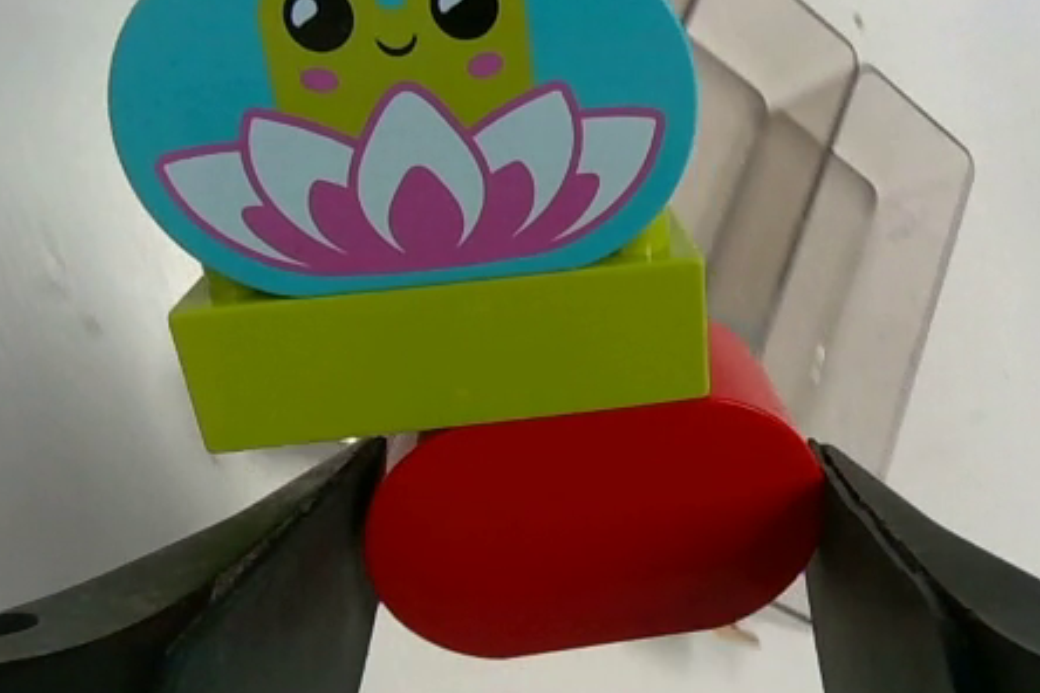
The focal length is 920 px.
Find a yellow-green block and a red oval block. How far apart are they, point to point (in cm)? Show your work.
Yellow-green block: at (603, 338), depth ≈ 11.1 cm
Red oval block: at (654, 520), depth ≈ 12.5 cm
Offset in the image plane ≈ 2.5 cm
Depth offset = 12.5 - 11.1 = 1.4 cm
Total distance = sqrt(offset in the image plane^2 + depth offset^2) = sqrt(2.5^2 + 1.4^2) = 2.9 cm
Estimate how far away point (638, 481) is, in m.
0.122
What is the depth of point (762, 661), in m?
0.409
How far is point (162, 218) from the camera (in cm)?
9.8
